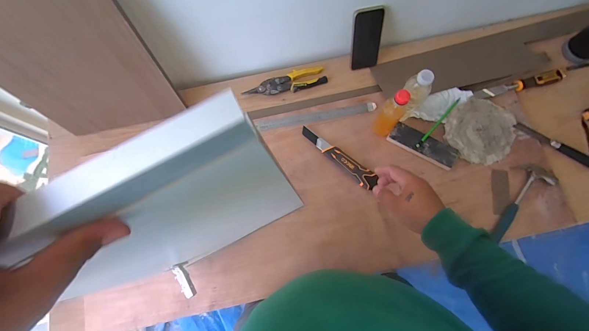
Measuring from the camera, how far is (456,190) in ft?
2.376

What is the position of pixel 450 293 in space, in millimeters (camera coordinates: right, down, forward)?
(290, 238, 516)

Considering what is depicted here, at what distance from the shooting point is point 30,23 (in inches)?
19.40

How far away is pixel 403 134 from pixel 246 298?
0.574 m

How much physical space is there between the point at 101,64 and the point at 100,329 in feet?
2.034

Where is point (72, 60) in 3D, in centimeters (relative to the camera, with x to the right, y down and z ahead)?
(-46.2, -21.9, 57.6)

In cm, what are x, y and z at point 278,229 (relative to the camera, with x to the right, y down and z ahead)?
(-4.1, 16.0, 69.3)

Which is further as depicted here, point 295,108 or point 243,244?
point 295,108

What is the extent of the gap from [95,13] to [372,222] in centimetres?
72.2

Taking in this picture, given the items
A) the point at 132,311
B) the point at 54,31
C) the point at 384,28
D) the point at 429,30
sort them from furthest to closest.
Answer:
the point at 429,30
the point at 384,28
the point at 132,311
the point at 54,31

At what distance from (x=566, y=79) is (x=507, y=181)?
539 mm

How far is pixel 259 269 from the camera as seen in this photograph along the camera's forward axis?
2.238 ft

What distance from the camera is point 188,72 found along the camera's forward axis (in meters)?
0.798

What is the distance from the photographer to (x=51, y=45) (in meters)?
0.538

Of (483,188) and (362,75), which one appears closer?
(483,188)

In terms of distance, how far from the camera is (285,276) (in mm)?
686

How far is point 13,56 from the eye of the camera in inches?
21.21

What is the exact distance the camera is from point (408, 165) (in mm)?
754

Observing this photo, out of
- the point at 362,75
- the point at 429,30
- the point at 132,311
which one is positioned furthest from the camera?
the point at 429,30

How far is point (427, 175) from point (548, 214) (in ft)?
1.037

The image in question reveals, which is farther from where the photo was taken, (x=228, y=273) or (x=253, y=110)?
(x=253, y=110)

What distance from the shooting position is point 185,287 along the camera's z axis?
562mm

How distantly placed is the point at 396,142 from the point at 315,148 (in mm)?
221
